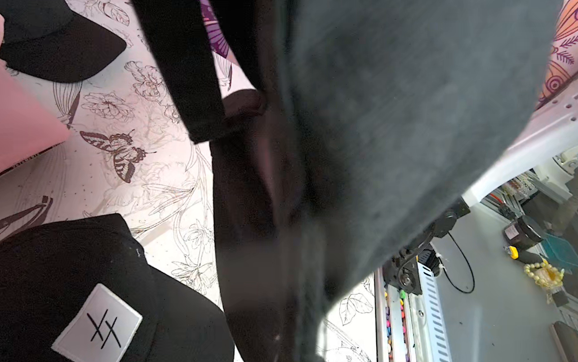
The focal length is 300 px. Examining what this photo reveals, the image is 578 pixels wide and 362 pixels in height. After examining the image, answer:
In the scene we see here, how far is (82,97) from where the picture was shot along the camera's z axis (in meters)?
0.434

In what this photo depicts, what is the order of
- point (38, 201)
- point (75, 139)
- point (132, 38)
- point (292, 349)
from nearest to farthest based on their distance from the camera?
point (292, 349) < point (38, 201) < point (75, 139) < point (132, 38)

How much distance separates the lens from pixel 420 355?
411 millimetres

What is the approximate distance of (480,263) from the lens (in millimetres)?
626

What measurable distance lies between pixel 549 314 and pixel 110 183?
2.860 ft

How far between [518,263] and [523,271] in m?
0.020

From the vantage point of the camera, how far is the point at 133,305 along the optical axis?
0.256m

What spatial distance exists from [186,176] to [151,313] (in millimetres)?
197

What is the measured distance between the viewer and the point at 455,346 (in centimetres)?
44.9

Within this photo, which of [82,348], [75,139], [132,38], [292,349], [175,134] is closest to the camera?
[292,349]

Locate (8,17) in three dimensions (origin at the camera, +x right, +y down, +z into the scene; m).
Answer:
(-0.351, -0.190, 0.406)

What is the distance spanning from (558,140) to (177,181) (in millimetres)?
506

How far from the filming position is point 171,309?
0.289 m

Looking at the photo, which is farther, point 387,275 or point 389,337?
point 387,275

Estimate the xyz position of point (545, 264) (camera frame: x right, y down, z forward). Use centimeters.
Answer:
(61.2, 18.6, 68.3)

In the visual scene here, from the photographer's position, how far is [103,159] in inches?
15.21

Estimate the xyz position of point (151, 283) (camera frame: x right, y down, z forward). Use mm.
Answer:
(-128, 90, 283)

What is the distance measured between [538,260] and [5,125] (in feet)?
3.241

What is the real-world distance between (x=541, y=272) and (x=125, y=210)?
0.852 meters

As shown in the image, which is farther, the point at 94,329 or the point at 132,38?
the point at 132,38

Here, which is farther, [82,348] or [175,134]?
[175,134]

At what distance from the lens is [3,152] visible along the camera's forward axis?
0.294 metres

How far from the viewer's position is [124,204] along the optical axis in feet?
1.185
